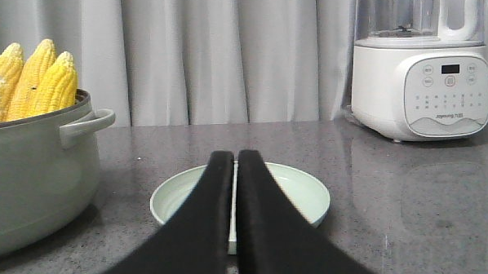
How far apart are the jaw tips and the pot at column 36, row 161? No need to be exact. Answer: 33 cm
